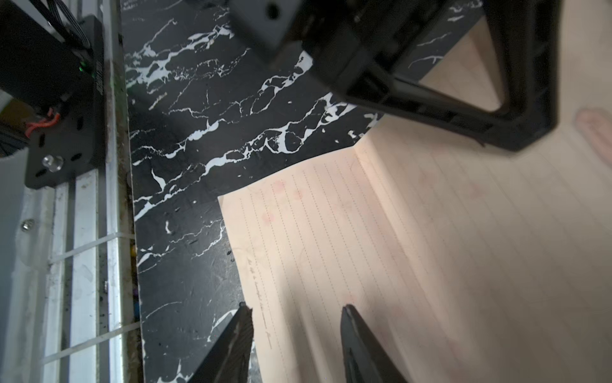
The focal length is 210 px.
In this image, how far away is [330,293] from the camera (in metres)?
0.13

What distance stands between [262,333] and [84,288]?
138mm

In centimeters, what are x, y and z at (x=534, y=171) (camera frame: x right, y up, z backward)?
(9.4, 0.8, -8.5)

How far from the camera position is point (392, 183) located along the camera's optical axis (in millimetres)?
139

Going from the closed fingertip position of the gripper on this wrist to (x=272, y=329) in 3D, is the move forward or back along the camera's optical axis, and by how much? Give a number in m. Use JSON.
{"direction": "forward", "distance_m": 0.033}

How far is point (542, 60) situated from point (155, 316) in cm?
22.0

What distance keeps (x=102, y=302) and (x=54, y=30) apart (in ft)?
0.90

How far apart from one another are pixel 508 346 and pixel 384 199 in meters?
0.08

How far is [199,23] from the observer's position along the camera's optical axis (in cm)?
22.8

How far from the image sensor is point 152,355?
0.443ft

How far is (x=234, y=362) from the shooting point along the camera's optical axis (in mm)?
71

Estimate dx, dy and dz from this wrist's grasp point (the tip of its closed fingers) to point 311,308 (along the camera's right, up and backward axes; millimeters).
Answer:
(8, -13, -33)

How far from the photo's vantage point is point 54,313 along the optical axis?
0.504 ft

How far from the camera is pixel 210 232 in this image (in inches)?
6.06

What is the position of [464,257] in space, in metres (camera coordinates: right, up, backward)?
(0.083, -0.029, -0.106)

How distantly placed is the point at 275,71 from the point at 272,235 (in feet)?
0.44

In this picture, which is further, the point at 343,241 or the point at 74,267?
the point at 74,267

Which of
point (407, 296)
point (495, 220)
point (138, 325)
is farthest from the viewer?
point (138, 325)

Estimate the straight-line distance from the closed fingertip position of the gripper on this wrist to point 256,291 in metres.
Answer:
0.05

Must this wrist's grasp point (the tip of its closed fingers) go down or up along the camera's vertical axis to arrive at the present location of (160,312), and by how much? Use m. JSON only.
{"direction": "down", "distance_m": 0.023}

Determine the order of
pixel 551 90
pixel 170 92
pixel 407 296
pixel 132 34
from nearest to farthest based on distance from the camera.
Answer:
pixel 551 90
pixel 407 296
pixel 170 92
pixel 132 34

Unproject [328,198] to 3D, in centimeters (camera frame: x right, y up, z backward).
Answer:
(2.2, -0.3, -14.7)

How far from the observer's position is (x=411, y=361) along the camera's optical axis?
113 mm

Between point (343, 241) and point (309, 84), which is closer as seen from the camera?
point (343, 241)

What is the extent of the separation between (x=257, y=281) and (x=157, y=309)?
0.07 metres

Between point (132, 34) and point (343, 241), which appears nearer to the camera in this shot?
point (343, 241)

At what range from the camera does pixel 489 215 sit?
97mm
